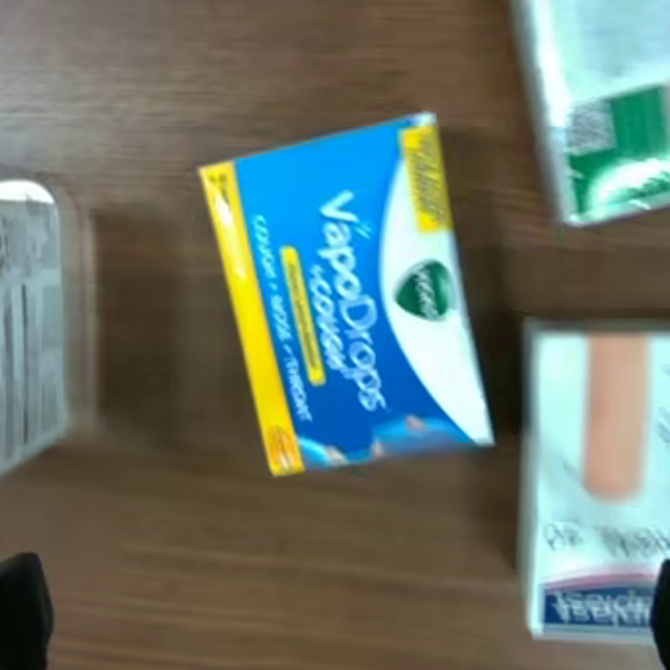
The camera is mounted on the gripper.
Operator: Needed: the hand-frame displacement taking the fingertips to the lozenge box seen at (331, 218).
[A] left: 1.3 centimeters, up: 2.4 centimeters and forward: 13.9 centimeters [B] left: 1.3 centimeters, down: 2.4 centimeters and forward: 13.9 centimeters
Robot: A
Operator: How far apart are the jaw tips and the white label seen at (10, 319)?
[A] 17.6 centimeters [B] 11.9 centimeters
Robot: A
